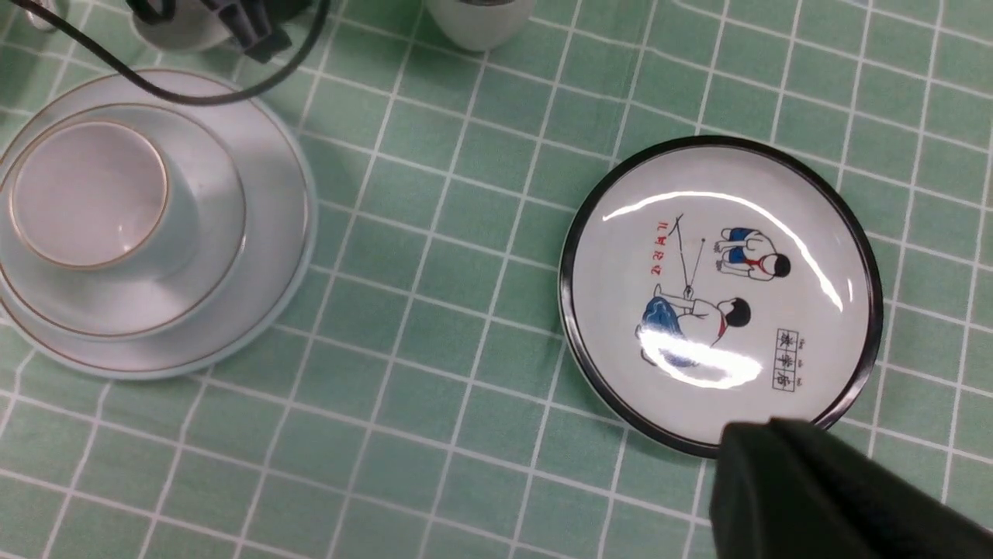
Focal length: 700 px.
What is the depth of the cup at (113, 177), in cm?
33.4
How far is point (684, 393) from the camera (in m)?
0.416
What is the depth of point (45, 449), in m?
0.388
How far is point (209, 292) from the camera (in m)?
0.368
